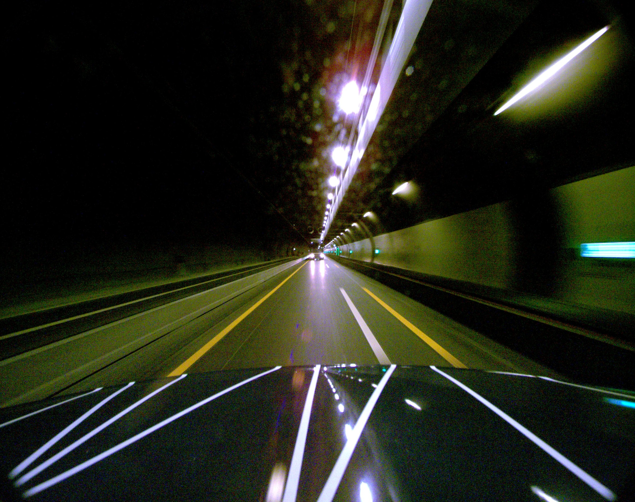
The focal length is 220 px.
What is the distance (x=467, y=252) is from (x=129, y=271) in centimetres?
1692

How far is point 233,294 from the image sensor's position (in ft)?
25.8

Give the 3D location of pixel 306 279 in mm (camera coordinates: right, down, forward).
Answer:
(-748, 1555, 13489)

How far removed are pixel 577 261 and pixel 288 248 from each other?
236 ft

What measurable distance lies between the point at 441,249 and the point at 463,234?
207cm

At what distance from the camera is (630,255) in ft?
15.1

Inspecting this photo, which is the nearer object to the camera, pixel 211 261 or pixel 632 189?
pixel 632 189

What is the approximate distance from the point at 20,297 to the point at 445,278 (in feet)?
55.2

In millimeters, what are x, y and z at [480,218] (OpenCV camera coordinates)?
(6233, -1341, 8594)

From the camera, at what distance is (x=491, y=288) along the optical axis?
319 inches

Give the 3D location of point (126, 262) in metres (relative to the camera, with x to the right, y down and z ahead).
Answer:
(-10.33, 0.48, 11.99)

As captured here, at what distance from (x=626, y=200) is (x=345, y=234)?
3896 centimetres

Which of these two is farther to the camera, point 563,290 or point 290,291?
point 290,291

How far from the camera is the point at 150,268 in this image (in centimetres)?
1357

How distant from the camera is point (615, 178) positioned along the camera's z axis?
180 inches

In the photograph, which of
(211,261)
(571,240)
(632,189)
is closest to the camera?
(632,189)

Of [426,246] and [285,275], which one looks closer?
[426,246]

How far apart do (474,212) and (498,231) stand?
4.00 feet

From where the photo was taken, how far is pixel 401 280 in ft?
38.8

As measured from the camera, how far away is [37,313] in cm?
695

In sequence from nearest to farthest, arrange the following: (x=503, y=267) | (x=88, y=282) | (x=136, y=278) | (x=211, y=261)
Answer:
(x=503, y=267) → (x=88, y=282) → (x=136, y=278) → (x=211, y=261)

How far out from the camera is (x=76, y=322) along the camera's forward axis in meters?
5.91

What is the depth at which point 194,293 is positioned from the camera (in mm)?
9912
